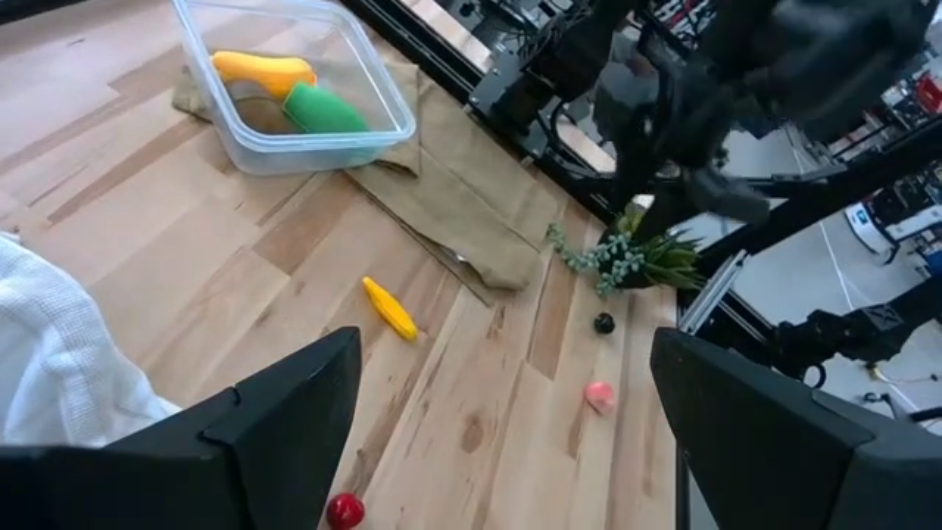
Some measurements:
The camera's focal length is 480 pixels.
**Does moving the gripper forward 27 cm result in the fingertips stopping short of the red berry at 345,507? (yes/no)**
No

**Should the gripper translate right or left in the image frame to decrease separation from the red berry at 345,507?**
left

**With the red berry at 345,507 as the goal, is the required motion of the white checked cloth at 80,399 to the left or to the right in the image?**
right

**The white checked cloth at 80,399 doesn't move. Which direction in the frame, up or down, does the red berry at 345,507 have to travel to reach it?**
up

